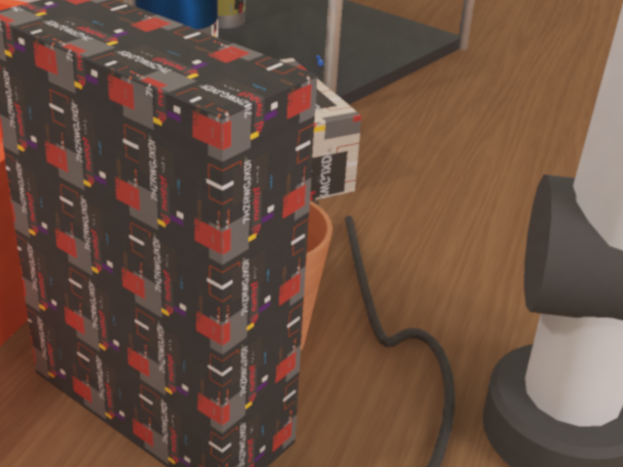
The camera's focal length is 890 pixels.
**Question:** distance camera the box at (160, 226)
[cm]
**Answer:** 40.5 cm

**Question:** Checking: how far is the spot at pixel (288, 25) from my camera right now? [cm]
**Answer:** 103.8 cm

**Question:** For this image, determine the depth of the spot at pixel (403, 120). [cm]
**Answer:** 87.5 cm

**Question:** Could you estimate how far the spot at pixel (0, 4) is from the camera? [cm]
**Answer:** 74.3 cm

